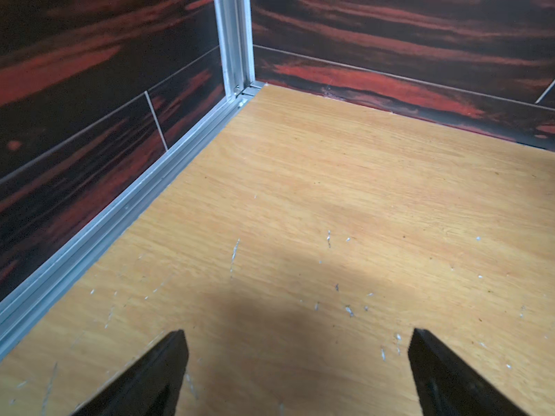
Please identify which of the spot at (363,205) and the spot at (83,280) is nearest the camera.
the spot at (83,280)
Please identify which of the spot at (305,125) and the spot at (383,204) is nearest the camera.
the spot at (383,204)
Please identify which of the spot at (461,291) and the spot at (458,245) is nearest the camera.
the spot at (461,291)
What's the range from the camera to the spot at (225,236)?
~219 mm
